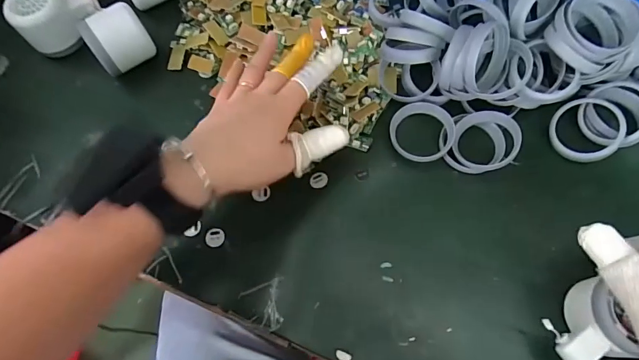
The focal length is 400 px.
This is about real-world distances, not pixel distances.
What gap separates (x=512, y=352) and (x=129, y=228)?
30.0 cm

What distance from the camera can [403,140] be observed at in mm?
383

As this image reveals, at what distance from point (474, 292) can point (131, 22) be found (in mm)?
426

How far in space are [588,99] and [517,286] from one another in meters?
0.194

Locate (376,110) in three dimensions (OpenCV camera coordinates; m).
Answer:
(0.056, -0.069, 0.396)

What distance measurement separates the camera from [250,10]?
1.456 feet

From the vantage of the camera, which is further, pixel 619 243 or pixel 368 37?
pixel 368 37

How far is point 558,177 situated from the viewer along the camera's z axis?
37.0 centimetres

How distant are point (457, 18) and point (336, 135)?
0.188 m

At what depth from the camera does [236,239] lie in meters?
0.362

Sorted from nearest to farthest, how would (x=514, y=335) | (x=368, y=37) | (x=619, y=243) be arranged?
(x=619, y=243) < (x=514, y=335) < (x=368, y=37)

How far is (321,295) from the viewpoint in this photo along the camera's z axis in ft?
1.121

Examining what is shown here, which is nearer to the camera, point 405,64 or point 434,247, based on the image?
point 434,247

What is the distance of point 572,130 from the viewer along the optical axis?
0.383m

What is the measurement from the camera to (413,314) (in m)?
0.327

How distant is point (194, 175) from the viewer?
280 millimetres

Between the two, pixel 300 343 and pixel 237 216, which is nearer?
pixel 300 343

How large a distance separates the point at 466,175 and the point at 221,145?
0.226m

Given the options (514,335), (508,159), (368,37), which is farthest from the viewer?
(368,37)

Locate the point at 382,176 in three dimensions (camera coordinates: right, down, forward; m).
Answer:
(0.059, -0.003, 0.374)

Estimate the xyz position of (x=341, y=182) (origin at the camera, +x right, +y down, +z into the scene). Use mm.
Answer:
(20, 3, 373)

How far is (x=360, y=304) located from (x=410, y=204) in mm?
100

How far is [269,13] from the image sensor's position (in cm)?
44.3
